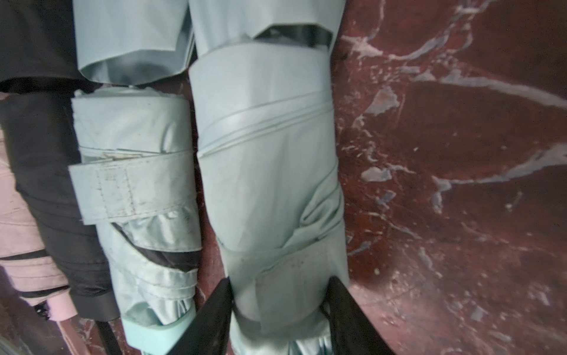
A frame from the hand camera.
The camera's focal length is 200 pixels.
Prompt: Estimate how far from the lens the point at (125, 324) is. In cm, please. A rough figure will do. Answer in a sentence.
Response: The distance from the camera to the point at (125, 324) is 13 centimeters.

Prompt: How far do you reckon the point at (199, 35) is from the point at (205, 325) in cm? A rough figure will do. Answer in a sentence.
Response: From the point at (199, 35) to the point at (205, 325) it is 10 centimeters.

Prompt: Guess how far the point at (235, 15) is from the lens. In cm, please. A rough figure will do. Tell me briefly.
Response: The depth at the point at (235, 15) is 7 centimeters.

